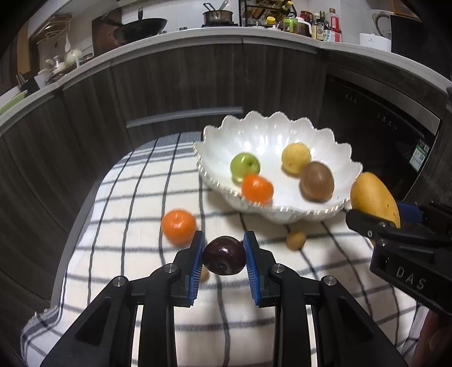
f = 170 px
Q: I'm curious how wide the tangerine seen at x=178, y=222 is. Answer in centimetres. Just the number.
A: 4.5
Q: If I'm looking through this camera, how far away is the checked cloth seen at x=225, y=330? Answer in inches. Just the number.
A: 5.6
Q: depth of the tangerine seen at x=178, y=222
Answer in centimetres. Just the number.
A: 20.7
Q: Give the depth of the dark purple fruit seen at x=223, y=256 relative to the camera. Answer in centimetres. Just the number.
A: 10.2
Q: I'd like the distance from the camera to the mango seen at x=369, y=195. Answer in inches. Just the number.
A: 4.3
